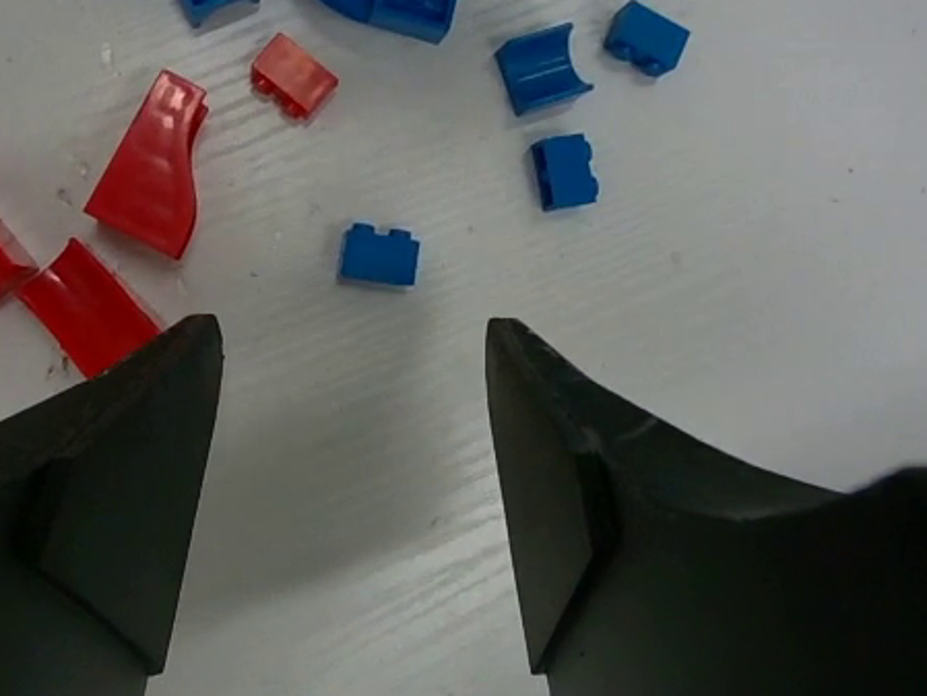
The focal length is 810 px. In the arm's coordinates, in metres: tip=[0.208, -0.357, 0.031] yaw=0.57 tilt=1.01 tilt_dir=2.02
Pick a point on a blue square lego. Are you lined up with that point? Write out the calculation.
Blue square lego: at (374, 257)
Going straight down, the gripper lands at: (348, 334)
Gap right in the picture ≈ 0.005 m
Gap up in the picture ≈ 0.017 m
Picture right, in the arm's axes = (cos(yaw), sin(yaw)) = (cos(0.57), sin(0.57)) = (0.842, 0.540)
Picture up, in the arm's axes = (-sin(yaw), cos(yaw)) = (-0.540, 0.842)
Move = gap right × picture right + gap up × picture up = 0.005 × (0.842, 0.540) + 0.017 × (-0.540, 0.842) = (-0.005, 0.017) m
Target = tip + move = (0.208, -0.357) + (-0.005, 0.017) = (0.203, -0.340) m
Length of the move = √((-0.005)² + 0.017²) = 0.018 m
Lined up (within 0.02 m)? 0.018 < 0.02, so yes
